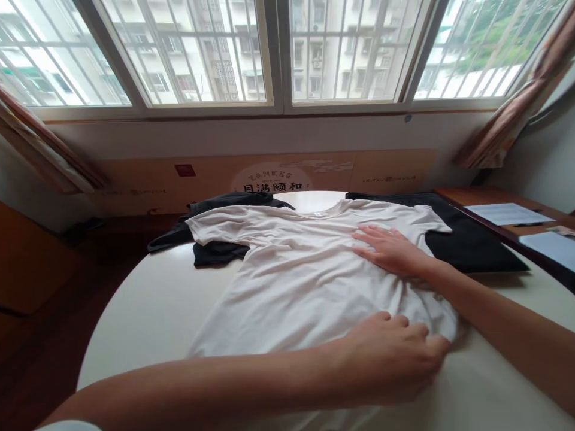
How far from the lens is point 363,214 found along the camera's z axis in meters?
0.51

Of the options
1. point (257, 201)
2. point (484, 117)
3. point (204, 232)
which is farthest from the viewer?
point (484, 117)

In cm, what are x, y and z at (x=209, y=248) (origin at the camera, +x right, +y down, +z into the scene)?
(-17.5, 9.7, 43.4)

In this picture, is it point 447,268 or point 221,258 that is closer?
point 447,268

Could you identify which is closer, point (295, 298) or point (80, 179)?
point (295, 298)

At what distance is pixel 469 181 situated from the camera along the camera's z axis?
1.43 metres

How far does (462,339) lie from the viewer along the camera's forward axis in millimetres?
243

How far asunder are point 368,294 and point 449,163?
1.60 metres

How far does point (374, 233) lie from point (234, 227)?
32.0 centimetres

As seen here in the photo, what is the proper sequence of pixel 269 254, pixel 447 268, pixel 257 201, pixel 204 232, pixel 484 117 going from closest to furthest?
pixel 447 268
pixel 269 254
pixel 204 232
pixel 257 201
pixel 484 117

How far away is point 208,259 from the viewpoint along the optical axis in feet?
1.35

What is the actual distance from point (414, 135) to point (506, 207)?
772mm

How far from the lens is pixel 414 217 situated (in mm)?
458

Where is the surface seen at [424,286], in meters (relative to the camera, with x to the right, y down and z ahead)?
(0.229, 0.159, 0.312)

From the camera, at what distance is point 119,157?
1.12 m

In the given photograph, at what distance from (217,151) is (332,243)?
1.12m

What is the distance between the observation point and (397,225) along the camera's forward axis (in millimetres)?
446

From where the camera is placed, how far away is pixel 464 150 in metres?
1.24

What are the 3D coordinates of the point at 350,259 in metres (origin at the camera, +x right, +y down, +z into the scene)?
(0.125, 0.116, 0.373)

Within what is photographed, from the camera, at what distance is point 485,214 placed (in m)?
0.97

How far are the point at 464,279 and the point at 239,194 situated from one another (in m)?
0.53

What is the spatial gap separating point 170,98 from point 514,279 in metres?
2.00

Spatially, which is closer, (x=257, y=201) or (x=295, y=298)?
(x=295, y=298)
